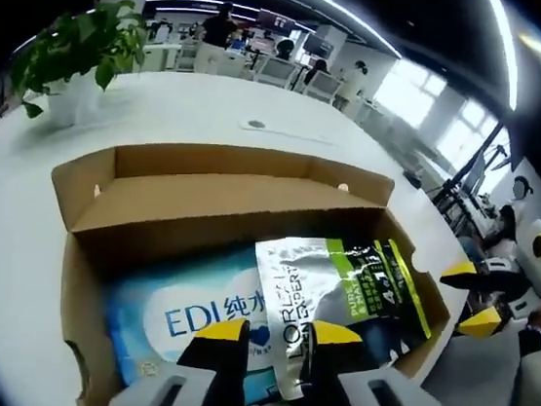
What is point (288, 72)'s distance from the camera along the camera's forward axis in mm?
2219

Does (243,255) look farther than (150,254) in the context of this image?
Yes

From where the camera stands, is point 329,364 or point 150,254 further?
point 150,254

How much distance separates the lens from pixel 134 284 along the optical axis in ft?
0.368

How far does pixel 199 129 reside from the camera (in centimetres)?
37.7

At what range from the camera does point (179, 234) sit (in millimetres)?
119

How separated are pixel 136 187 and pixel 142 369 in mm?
156

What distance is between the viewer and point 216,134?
0.379 metres

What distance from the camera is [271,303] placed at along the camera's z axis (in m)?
0.120

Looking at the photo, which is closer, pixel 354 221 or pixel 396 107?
pixel 354 221

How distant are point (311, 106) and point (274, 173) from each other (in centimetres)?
70.5

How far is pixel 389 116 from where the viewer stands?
3738mm

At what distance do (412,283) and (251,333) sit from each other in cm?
16.9

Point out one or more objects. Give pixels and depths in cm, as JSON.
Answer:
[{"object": "silver pouch", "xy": [333, 289], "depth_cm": 13.7}, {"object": "blue pack", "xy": [187, 314], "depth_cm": 11.1}]

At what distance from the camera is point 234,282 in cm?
13.5

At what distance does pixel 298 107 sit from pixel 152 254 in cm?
78.7

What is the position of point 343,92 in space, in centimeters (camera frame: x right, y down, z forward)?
(116.5, -185.6, 289.4)

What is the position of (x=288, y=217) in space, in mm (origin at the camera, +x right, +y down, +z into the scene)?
(13, 11, 154)
